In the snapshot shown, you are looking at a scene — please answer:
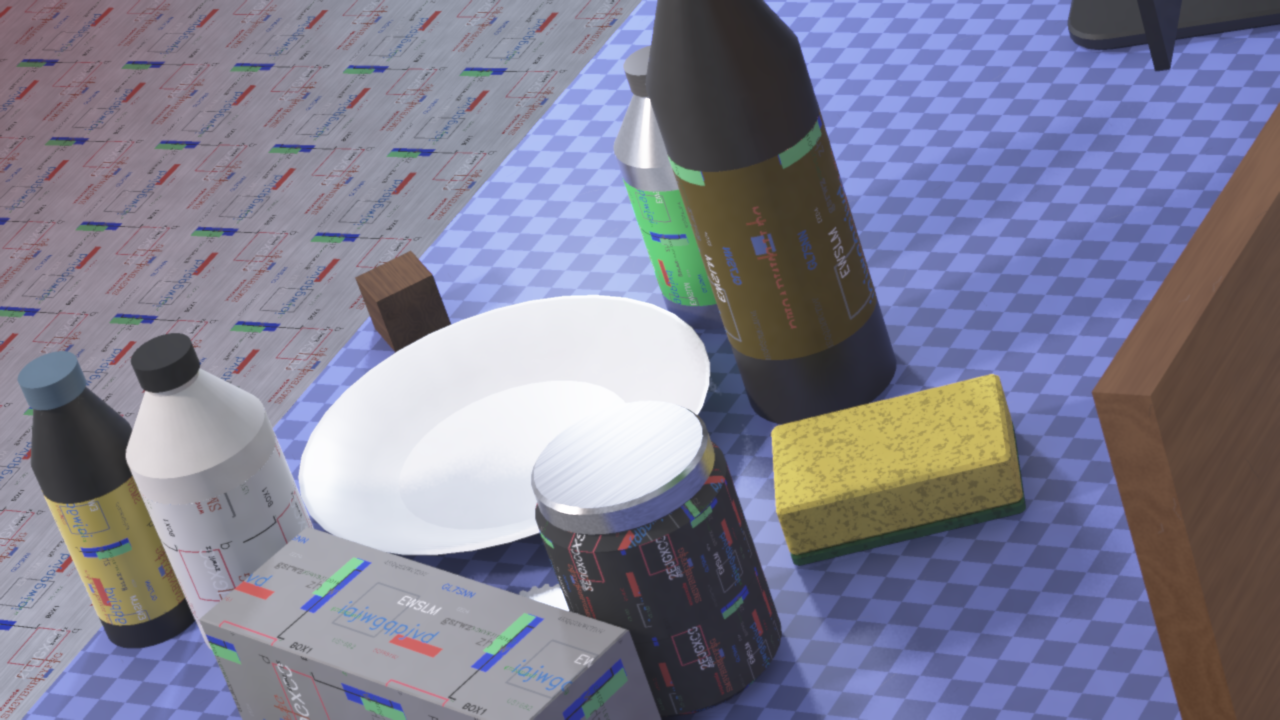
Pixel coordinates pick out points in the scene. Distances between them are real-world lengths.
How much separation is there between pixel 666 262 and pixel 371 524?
209 mm

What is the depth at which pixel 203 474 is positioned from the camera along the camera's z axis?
1913 millimetres

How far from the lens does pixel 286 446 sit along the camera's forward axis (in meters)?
2.123

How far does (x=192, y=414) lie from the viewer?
191.4 centimetres

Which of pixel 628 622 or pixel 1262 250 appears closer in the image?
pixel 1262 250

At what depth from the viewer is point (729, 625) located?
181.4 centimetres

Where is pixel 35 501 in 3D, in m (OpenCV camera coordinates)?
(-0.566, 0.132, 3.823)

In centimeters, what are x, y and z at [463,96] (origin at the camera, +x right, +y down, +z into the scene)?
(-18.4, -27.4, 424.7)

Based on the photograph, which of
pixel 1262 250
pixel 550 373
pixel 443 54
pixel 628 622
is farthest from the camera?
pixel 443 54

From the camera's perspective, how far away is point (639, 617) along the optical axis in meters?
1.800

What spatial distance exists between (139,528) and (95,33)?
2717 mm

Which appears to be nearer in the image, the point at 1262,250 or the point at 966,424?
the point at 1262,250

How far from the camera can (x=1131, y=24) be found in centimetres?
221.3

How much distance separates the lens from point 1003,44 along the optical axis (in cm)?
225.6

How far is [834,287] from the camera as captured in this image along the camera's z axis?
1.965m

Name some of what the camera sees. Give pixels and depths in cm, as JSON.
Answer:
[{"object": "plate", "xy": [485, 418], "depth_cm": 208.2}]

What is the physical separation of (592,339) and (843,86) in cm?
26.2

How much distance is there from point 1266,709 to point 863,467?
22.55 inches
